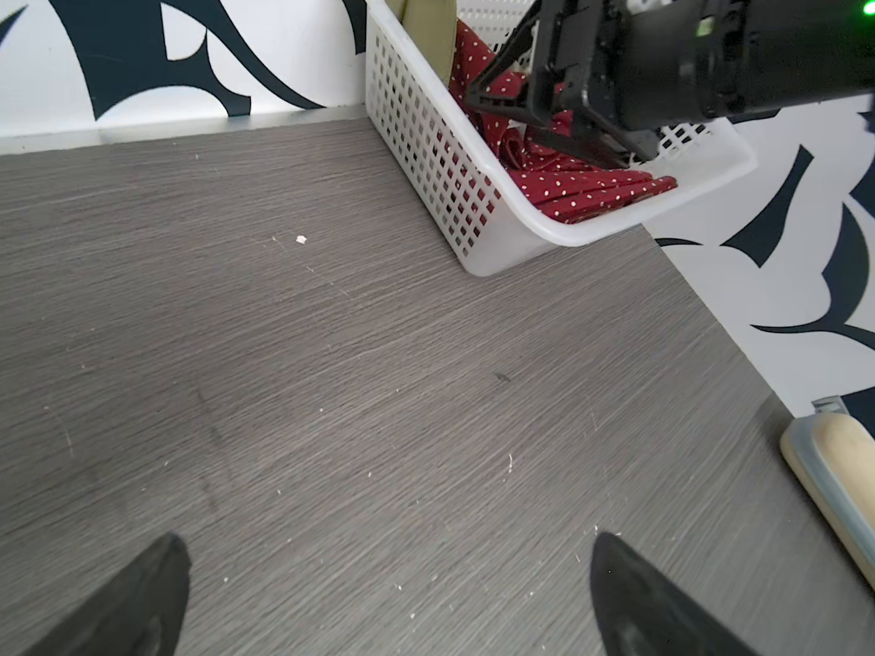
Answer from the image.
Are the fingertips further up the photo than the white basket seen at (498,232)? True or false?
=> false
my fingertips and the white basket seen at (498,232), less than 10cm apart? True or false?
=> false
